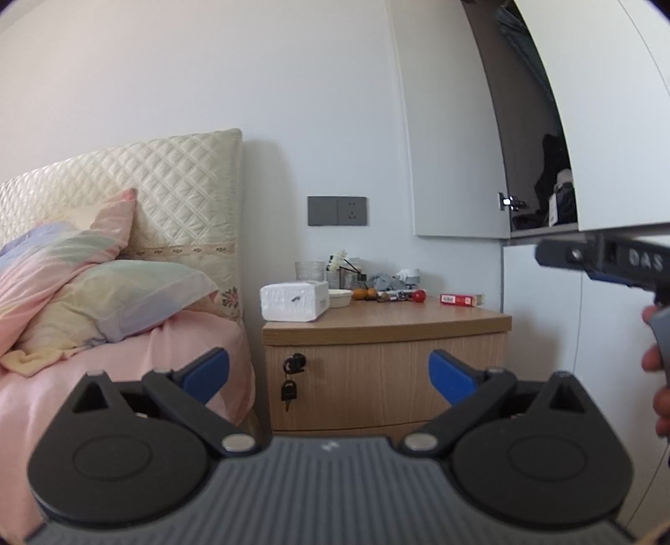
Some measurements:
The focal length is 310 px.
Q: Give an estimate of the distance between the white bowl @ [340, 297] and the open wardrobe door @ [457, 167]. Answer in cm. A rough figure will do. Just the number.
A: 60
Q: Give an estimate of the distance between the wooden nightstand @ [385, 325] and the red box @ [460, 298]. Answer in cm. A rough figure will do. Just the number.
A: 24
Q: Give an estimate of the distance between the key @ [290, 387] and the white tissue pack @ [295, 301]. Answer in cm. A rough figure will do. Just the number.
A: 13
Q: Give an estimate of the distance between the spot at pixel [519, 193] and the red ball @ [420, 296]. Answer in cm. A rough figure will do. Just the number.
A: 60
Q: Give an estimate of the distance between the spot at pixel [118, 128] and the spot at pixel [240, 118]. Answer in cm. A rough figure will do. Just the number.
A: 46
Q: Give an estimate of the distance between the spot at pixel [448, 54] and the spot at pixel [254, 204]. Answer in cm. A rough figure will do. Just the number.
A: 89
